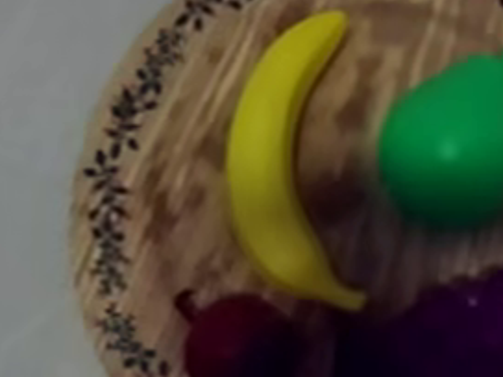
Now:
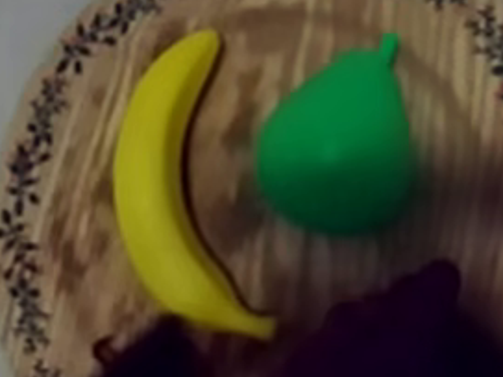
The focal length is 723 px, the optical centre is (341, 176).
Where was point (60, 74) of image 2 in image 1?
[178, 28]
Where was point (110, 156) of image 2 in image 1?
[220, 115]
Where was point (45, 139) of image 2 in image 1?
[153, 88]
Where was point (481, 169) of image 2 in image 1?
out of view
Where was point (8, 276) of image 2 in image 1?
[93, 216]
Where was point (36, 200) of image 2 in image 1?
[134, 146]
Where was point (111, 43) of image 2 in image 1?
[236, 7]
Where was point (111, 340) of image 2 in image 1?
[193, 294]
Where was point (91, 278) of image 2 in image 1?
[180, 230]
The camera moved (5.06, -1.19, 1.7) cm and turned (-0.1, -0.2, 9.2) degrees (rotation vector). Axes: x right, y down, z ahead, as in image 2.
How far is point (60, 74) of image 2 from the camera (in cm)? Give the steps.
Match in image 1: (178, 28)
Lens distortion: too large to triangulate
Depth ≈ 36.1 cm
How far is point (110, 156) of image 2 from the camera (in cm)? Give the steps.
Match in image 1: (220, 115)
Lens distortion: too large to triangulate
Depth ≈ 35.2 cm
